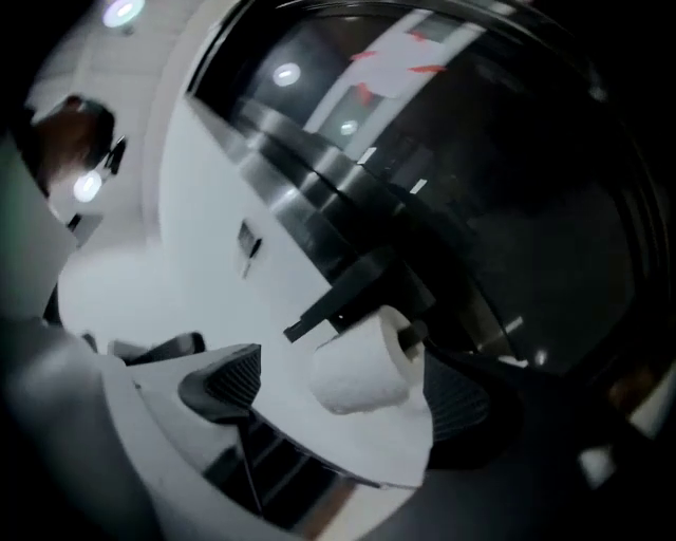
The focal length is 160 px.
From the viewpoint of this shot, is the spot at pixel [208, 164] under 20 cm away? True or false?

false

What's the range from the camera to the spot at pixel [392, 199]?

~38.0 cm

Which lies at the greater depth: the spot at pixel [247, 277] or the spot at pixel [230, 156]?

the spot at pixel [247, 277]

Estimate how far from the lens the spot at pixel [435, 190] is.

~32.8 cm

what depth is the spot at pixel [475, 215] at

~29.4 cm

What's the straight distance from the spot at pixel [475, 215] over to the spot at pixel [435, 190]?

~11.2 cm

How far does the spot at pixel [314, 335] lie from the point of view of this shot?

~37.5 cm

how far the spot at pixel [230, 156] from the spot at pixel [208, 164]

~36.8 cm

